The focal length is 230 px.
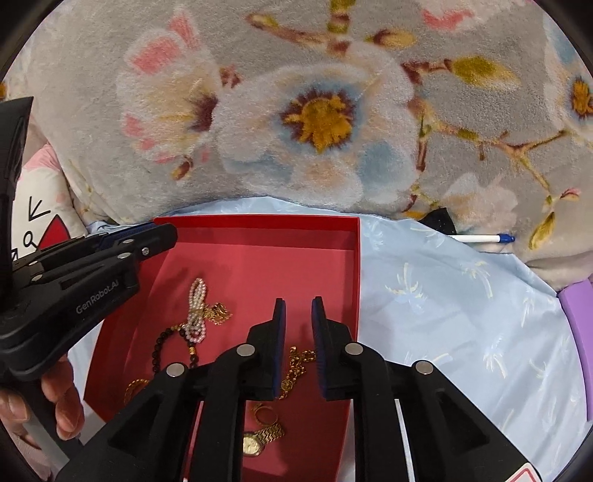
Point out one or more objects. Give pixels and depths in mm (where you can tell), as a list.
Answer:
- gold watch (259,439): 135 mm
- gold chain (296,365)
- gold ring (265,413)
- printed cushion (40,222)
- dark bead bracelet (158,351)
- red box (353,259)

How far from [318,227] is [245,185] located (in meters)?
0.130

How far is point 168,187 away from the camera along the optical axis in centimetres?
30.5

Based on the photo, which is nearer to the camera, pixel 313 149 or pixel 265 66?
pixel 265 66

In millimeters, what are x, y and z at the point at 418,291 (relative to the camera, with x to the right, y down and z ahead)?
(114, 40, 194)

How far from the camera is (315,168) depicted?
241 mm

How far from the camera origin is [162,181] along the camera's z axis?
11.67 inches

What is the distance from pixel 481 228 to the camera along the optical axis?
23.4 cm

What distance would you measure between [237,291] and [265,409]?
0.118m

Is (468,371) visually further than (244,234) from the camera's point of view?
No

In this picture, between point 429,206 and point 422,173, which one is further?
point 429,206

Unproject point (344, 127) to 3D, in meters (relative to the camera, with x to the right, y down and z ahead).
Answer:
(0.044, -0.114, 0.192)

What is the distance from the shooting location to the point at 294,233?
22.6 centimetres

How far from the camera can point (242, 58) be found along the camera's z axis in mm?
144

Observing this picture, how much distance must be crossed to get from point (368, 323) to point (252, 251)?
0.143 meters

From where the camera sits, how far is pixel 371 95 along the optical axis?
0.516ft

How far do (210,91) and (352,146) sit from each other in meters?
0.154

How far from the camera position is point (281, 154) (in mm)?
234
